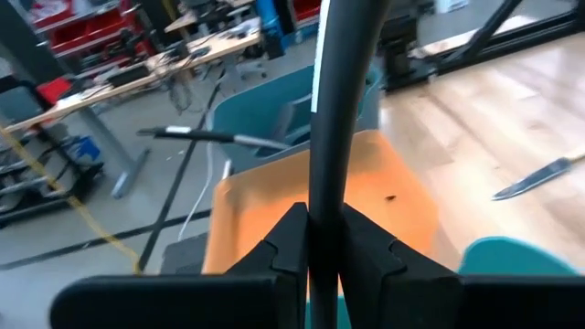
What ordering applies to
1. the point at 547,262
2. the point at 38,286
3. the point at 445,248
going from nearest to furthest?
the point at 547,262, the point at 445,248, the point at 38,286

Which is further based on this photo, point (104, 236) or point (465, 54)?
point (104, 236)

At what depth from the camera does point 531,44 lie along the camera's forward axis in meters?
0.60

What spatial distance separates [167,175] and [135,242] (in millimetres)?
694

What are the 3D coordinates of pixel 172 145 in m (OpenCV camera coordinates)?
(-1.195, -0.209, 2.876)

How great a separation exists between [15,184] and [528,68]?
10.546 feet

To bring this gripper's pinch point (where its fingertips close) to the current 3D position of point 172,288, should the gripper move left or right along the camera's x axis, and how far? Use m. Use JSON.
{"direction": "left", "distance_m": 0.025}

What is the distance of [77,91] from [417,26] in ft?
7.72

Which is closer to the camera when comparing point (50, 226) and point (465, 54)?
point (465, 54)

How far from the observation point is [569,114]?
16.78 inches

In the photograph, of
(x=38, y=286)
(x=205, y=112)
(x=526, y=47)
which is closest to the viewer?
(x=526, y=47)

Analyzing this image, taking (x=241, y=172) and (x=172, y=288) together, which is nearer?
(x=172, y=288)

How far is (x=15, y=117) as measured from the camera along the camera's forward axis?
6.421ft

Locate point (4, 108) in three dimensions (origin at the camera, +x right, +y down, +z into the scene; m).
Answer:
(-1.900, -0.385, 1.917)

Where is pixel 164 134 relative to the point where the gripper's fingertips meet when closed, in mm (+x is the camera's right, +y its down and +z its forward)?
(-177, -60, 266)

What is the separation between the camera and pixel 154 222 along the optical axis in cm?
201.0

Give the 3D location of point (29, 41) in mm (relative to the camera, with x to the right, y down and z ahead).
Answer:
(-3769, -1786, 4168)

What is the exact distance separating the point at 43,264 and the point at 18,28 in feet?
12.84

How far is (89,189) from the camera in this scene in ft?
8.62

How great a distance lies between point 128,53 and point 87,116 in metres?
0.60

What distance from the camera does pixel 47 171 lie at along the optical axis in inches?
88.33

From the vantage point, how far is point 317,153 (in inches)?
3.08

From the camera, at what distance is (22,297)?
1810 mm

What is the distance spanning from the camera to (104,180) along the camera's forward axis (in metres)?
2.72

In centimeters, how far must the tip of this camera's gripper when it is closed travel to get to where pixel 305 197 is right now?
35.0

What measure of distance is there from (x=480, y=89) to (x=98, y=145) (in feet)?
11.89

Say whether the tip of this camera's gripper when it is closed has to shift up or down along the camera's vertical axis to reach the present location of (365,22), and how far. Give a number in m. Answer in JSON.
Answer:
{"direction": "up", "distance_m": 0.048}
